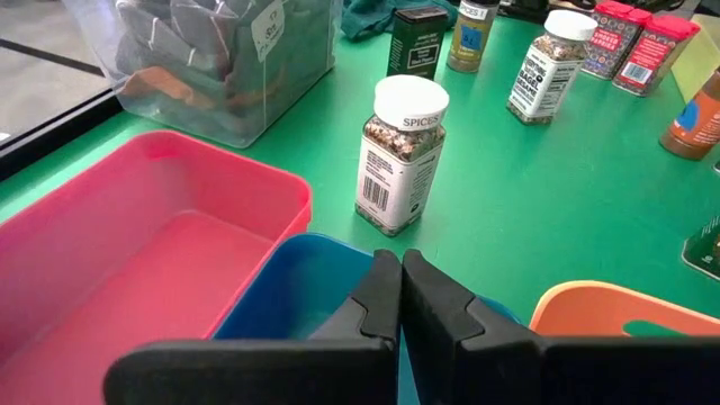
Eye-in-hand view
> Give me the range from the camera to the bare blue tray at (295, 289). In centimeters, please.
21.8 centimeters
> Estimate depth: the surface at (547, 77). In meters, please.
0.366 meters
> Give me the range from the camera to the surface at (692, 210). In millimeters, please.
331 millimeters
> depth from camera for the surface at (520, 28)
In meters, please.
0.613 meters
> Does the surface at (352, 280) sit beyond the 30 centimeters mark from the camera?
no
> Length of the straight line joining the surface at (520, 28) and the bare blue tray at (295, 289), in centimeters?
61.1 centimeters
